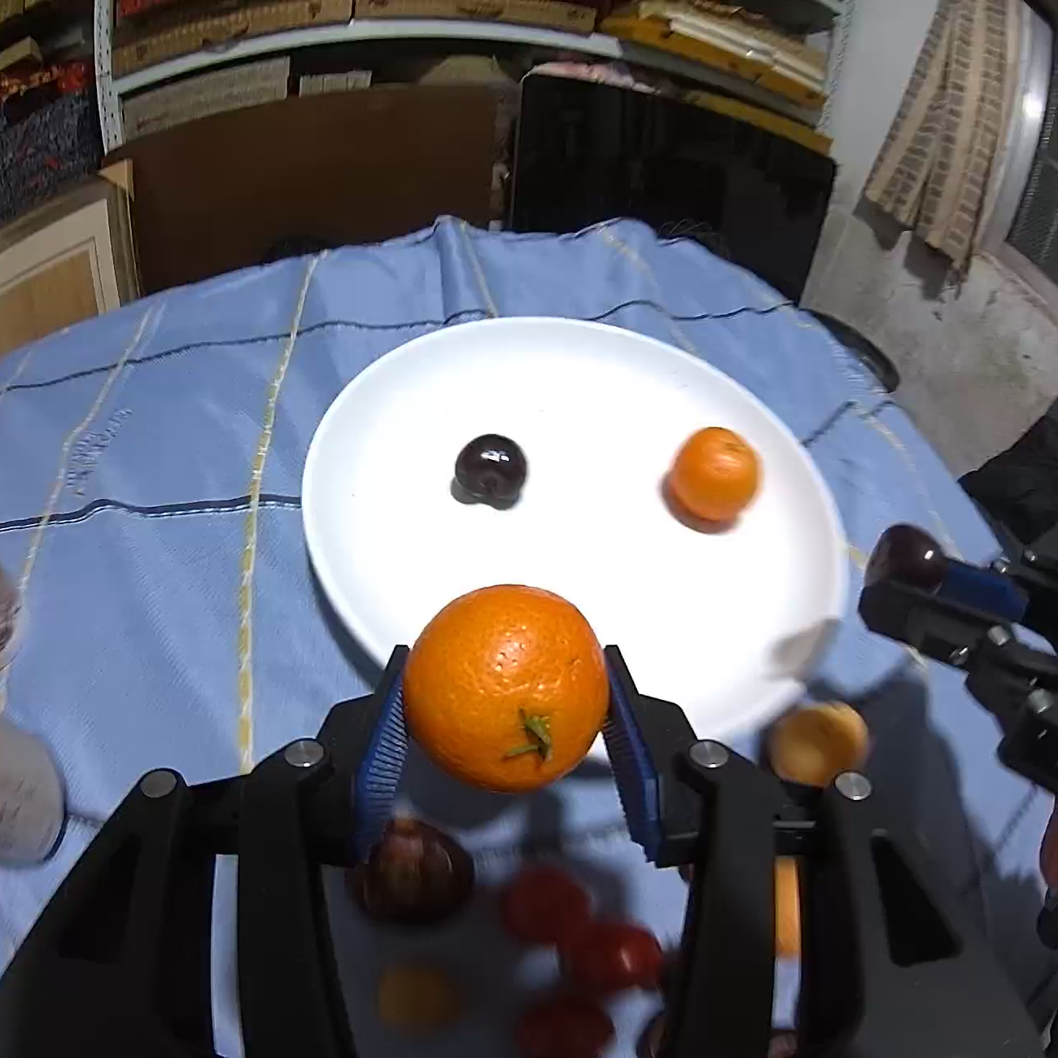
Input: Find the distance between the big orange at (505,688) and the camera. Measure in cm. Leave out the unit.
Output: 9.0
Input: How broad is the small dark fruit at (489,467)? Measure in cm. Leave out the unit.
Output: 3.3
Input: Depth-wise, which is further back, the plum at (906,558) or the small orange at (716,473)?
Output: small orange
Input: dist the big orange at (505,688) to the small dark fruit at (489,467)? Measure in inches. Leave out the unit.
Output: 5.6
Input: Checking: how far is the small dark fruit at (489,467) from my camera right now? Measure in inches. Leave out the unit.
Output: 8.7
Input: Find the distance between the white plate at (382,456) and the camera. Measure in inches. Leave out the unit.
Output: 9.4
